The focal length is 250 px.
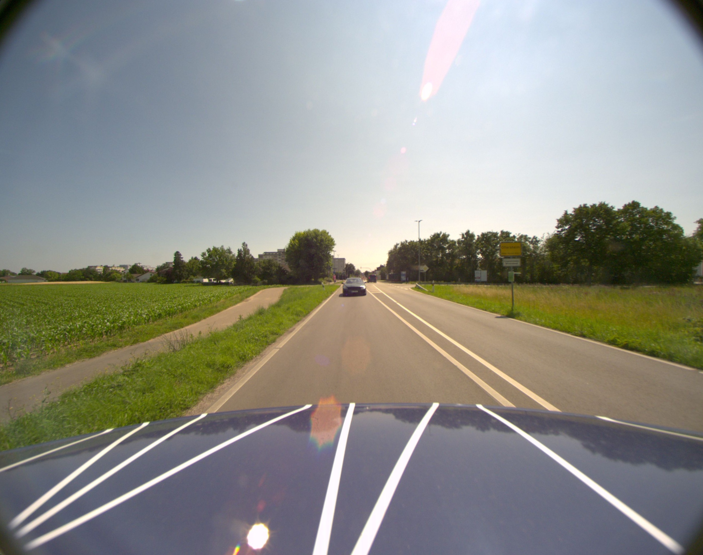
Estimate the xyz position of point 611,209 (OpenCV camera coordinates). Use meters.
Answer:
(40.88, -11.20, 39.02)

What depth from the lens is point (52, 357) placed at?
7.97 m

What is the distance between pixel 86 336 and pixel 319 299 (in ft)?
34.7

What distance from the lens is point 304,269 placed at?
62811 millimetres

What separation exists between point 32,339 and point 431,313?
14705 mm

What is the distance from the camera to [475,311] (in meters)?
11.7

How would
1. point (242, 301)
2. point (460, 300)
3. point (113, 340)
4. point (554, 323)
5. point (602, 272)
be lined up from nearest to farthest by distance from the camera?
1. point (554, 323)
2. point (113, 340)
3. point (460, 300)
4. point (242, 301)
5. point (602, 272)

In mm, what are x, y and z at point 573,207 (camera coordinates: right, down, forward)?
(37924, -12487, 42468)

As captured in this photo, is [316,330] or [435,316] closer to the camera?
[316,330]

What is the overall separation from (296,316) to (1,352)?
8.33m

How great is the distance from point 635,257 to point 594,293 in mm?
26018

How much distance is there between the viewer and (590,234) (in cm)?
3936

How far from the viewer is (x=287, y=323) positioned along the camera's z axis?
8521 millimetres

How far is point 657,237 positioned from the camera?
39.1m

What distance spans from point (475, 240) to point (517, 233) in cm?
1022

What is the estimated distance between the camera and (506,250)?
10.8 meters

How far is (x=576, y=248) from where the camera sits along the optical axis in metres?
39.5

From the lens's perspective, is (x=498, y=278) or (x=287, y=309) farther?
(x=498, y=278)

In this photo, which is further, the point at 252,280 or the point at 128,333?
the point at 252,280

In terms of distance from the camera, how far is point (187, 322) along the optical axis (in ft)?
39.8

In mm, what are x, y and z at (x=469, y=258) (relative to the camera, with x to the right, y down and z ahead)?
(27325, -5015, 57631)

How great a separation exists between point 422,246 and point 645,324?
4802cm

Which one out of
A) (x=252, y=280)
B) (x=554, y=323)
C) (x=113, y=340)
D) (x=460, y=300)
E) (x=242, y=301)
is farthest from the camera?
(x=252, y=280)
